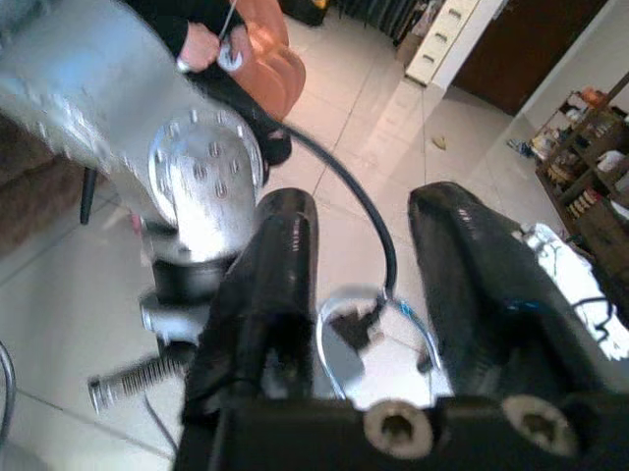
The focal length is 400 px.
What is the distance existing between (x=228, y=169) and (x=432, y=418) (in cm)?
15.5

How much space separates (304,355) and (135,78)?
144 mm

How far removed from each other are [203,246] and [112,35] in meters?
0.099

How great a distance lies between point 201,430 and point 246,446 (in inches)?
0.60

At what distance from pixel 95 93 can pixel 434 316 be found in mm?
150

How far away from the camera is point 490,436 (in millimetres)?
55

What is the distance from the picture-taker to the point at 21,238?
2.877ft

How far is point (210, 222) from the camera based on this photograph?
0.192m

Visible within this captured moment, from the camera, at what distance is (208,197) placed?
186 millimetres

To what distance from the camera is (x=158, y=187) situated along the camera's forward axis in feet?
0.562

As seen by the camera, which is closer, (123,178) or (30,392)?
(123,178)

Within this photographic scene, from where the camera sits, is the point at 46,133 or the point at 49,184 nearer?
the point at 46,133

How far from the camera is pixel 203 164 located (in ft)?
0.595

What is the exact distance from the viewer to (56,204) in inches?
35.86

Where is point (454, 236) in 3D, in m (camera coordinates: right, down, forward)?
(0.027, 0.002, 0.073)

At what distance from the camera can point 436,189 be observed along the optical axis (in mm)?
90

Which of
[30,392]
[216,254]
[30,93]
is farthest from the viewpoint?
[30,392]

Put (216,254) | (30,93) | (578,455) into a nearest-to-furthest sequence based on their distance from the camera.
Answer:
(578,455) < (30,93) < (216,254)

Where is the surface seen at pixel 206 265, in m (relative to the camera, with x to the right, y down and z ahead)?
(-0.053, 0.019, 0.199)

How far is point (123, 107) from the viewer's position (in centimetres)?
16.0

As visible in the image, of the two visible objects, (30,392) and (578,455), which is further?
(30,392)

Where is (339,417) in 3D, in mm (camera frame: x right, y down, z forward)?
(4, 28, 57)

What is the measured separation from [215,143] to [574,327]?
160 millimetres
